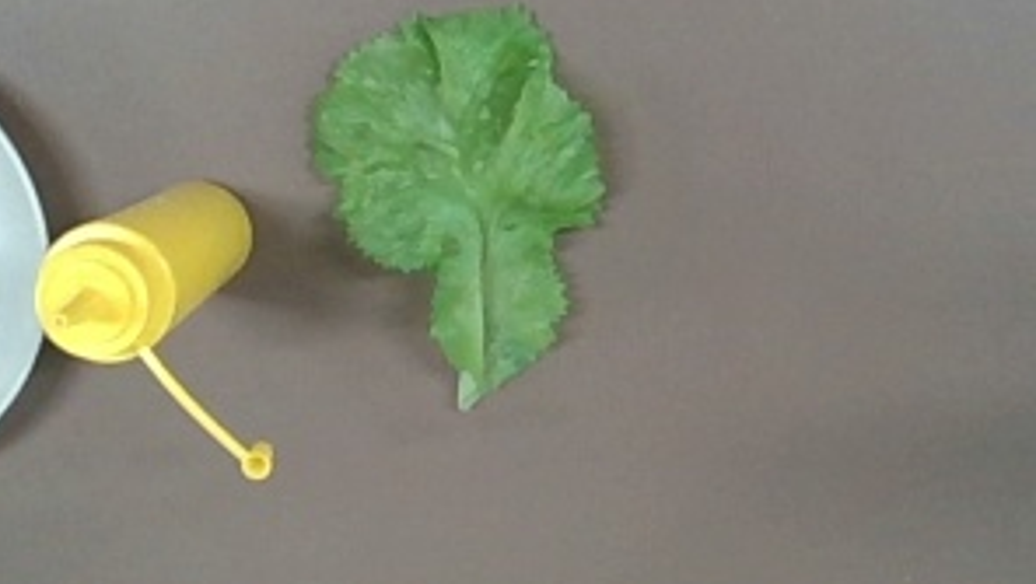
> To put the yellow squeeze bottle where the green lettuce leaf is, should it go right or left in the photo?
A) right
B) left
A
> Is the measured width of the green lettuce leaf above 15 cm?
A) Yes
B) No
B
